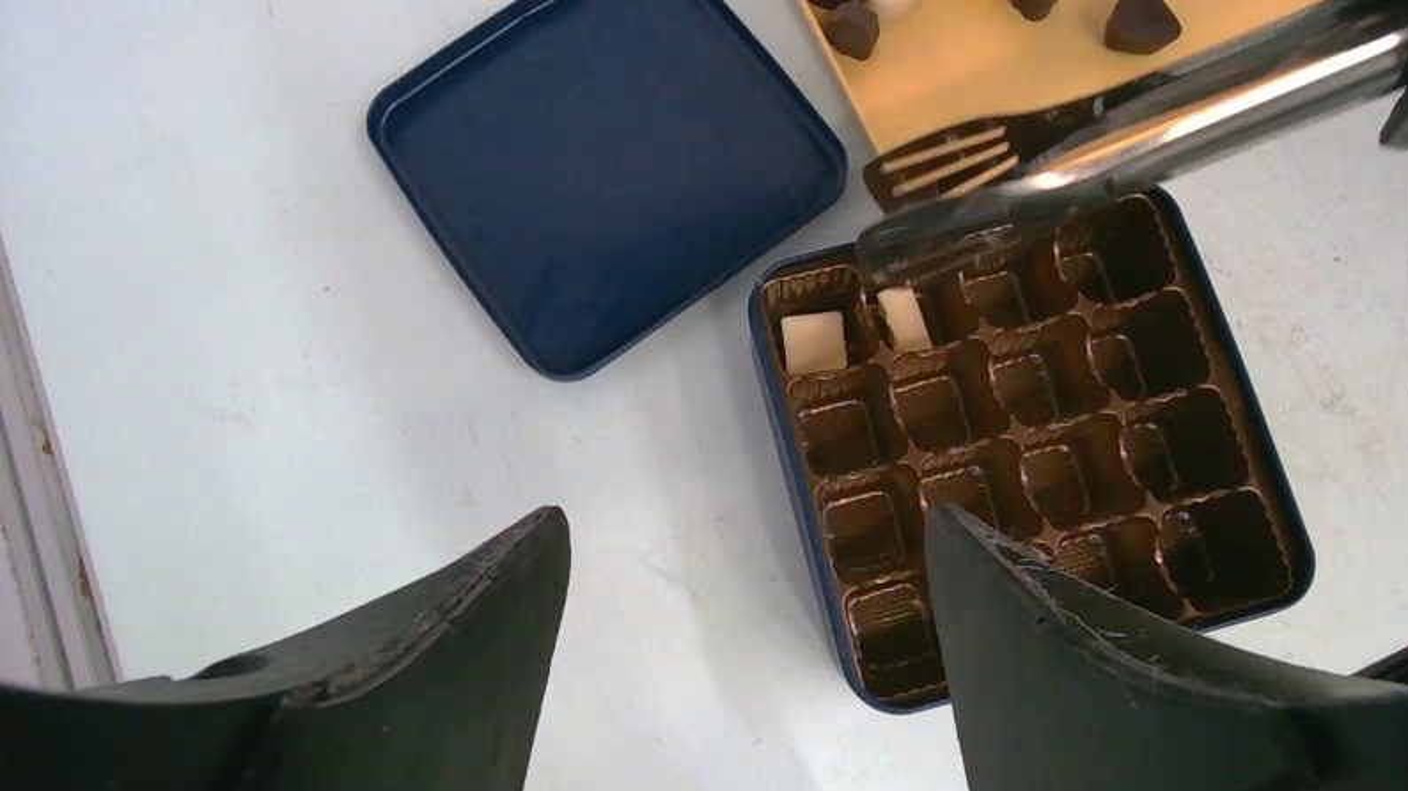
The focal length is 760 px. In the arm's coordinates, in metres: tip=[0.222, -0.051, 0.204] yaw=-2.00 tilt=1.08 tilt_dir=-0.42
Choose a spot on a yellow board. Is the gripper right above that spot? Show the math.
Yellow board: pixel (969, 62)
Going straight down, the gripper lands at: (765, 554)
Error right in the picture ≈ 0.107 m
Error up in the picture ≈ 0.248 m
Picture right, in the arm's axes = (cos(yaw), sin(yaw)) = (cos(-2.00), sin(-2.00)) = (-0.416, -0.909)
Picture up, in the arm's axes = (-sin(yaw), cos(yaw)) = (0.909, -0.416)
Move = error right · picture right + error up · picture up = 0.107 · (-0.416, -0.909) + 0.248 · (0.909, -0.416) = (0.181, -0.200) m
New position = tip + move = (0.222, -0.051) + (0.181, -0.200) = (0.403, -0.251) m
Length of the move = √(0.181² + (-0.200)²) = 0.270 m
Lined up (within 0.02 m)? 0.270 ≥ 0.02, so no
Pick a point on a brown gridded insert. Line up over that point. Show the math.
Brown gridded insert: pixel (1068, 424)
Going straight down, the gripper lands at: (765, 554)
Error right in the picture ≈ 0.126 m
Error up in the picture ≈ 0.050 m
Picture right, in the arm's axes = (cos(yaw), sin(yaw)) = (cos(-2.00), sin(-2.00)) = (-0.416, -0.909)
Picture up, in the arm's axes = (-sin(yaw), cos(yaw)) = (0.909, -0.416)
Move = error right · picture right + error up · picture up = 0.126 · (-0.416, -0.909) + 0.050 · (0.909, -0.416) = (-0.007, -0.135) m
New position = tip + move = (0.222, -0.051) + (-0.007, -0.135) = (0.215, -0.186) m
Length of the move = √((-0.007)² + (-0.135)²) = 0.135 m
Lined up already (within 0.02 m)? 0.135 ≥ 0.02, so no
